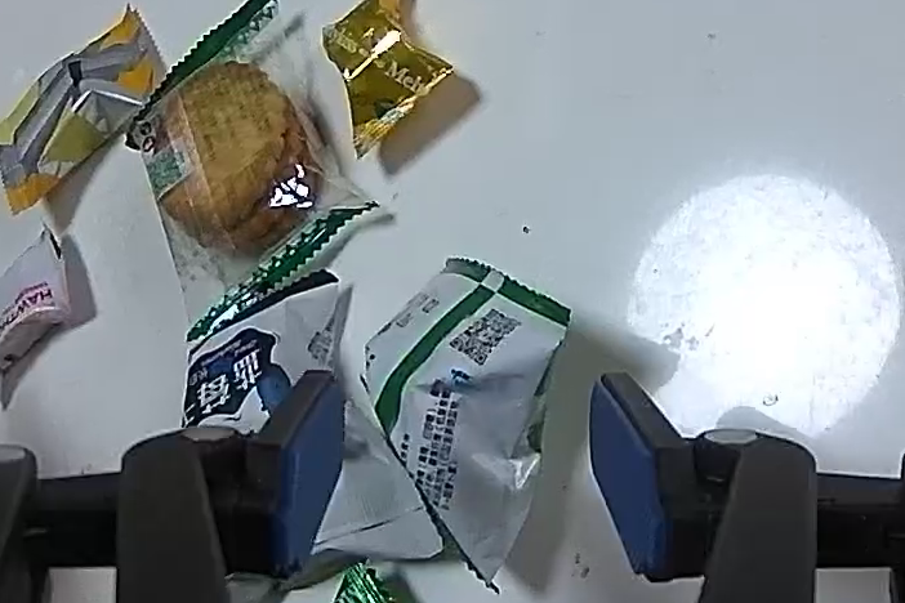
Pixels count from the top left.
Question: Counting pixel rows from the top of the image, which of the biscuit packet seen at (255, 201) or the white-green packet seen at (457, 375) has the higher row index?
Answer: the white-green packet

Question: When the wrist drifts right in the image from above the white-green packet seen at (457, 375), is it going away from or toward the biscuit packet seen at (255, 201)?
Answer: away from

Question: Scanning the image from left to right, is the white-green packet seen at (457, 375) passed before the biscuit packet seen at (255, 201)?
Answer: no

